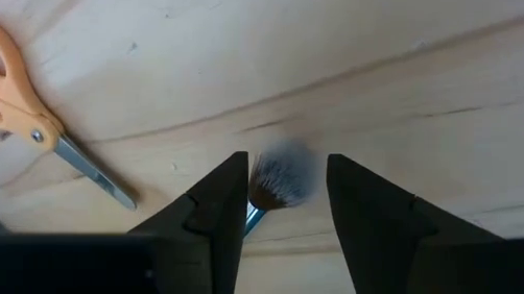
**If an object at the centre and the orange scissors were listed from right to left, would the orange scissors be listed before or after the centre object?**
After.

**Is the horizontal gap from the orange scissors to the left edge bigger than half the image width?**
No.

